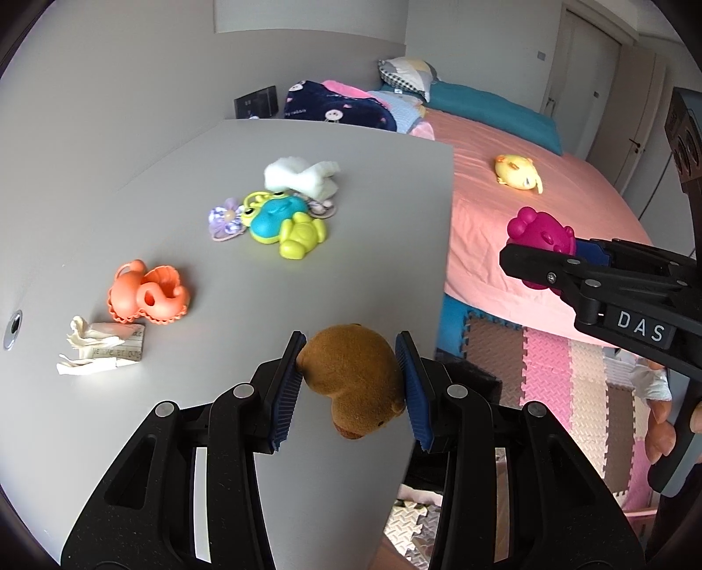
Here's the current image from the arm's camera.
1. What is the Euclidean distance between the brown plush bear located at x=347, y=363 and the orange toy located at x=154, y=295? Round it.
15cm
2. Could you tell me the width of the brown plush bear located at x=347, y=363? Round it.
3cm
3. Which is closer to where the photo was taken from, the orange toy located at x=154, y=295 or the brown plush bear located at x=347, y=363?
the brown plush bear
